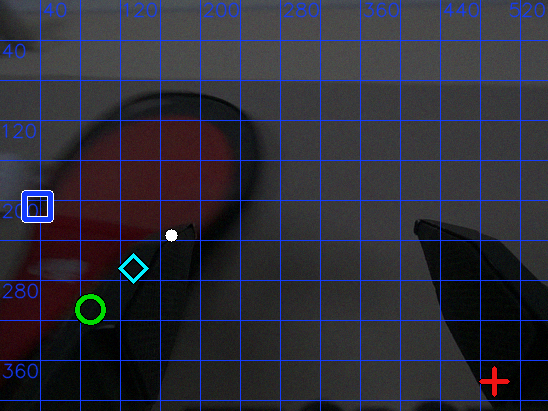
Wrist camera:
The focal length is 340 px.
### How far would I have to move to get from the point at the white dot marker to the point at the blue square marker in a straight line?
25.9 centimeters

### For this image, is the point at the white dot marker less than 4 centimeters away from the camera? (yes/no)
no

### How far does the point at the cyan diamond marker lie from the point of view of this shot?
7.0 centimeters

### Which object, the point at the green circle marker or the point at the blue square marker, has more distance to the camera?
the point at the blue square marker

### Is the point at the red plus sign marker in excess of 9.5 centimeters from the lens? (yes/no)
no

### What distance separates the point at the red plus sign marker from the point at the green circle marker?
8.1 centimeters

